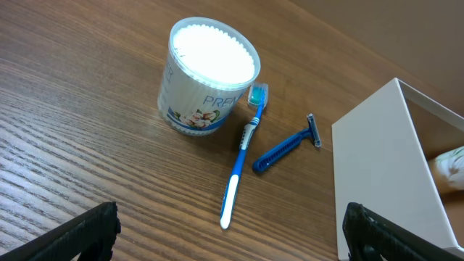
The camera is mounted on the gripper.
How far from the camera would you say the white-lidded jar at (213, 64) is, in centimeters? 19.2 centimeters.
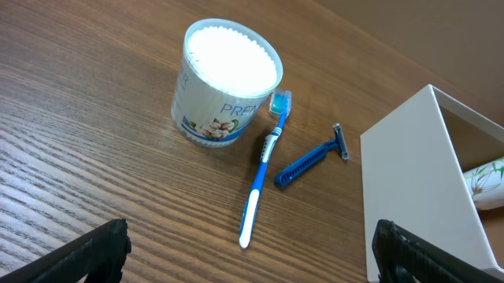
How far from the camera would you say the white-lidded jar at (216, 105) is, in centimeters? 19.2 centimeters.
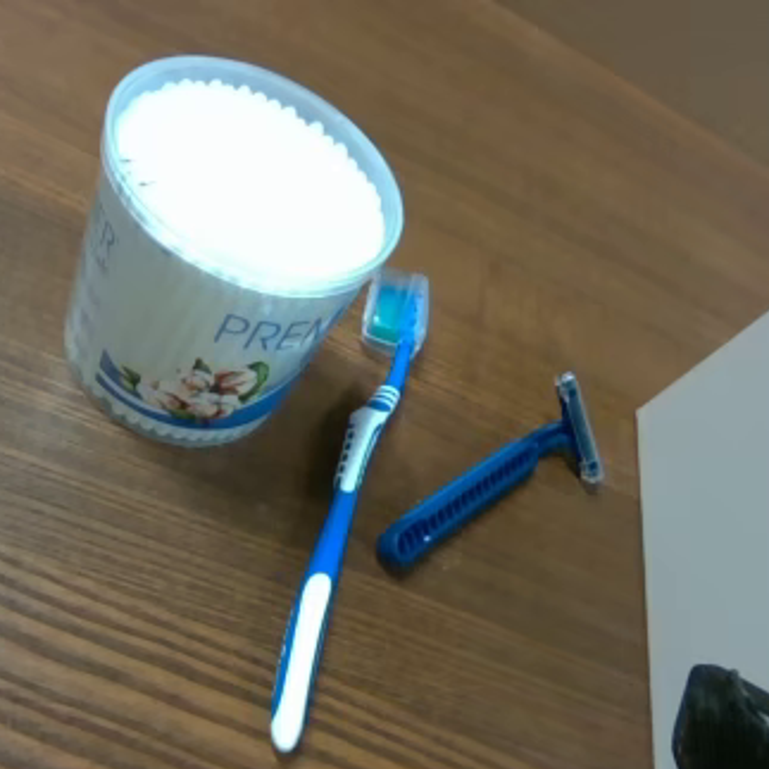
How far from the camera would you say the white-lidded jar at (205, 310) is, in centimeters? 18.8 centimeters.
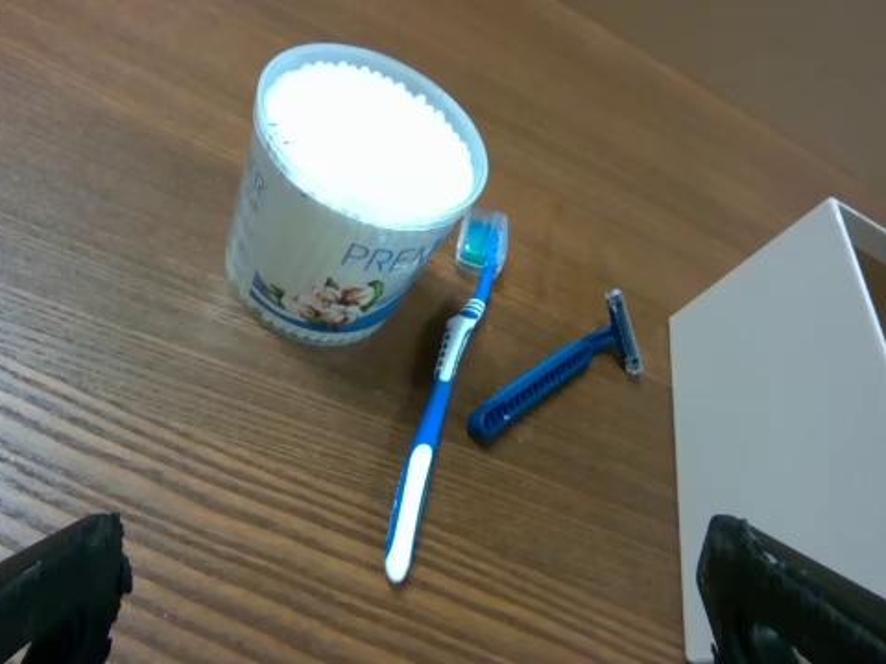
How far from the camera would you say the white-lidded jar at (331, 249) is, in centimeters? 19.2 centimeters.
